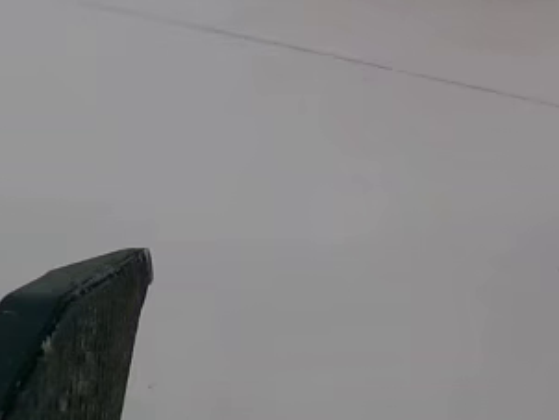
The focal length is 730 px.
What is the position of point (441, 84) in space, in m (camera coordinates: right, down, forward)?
(0.069, -0.054, 0.307)

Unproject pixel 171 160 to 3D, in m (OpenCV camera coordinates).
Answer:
(-0.037, -0.017, 0.254)

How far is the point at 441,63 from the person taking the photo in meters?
0.32

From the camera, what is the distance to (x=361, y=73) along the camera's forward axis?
0.31 m

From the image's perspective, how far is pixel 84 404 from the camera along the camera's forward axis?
0.262 ft

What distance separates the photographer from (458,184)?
24.6 cm

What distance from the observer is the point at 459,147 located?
266mm

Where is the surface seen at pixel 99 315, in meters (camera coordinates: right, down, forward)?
(-0.021, 0.012, 0.086)

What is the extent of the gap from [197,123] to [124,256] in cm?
17.9

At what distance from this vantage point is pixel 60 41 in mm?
330

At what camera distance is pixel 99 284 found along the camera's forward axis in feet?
0.28

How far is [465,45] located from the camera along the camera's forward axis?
1.128ft

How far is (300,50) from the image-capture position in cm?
33.0
